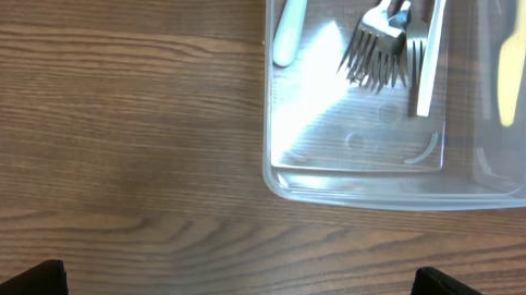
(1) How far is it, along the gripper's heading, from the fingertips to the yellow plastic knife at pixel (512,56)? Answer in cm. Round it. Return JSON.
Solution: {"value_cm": 25}
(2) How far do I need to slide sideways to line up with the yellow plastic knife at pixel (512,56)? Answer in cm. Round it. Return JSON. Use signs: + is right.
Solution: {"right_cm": 24}
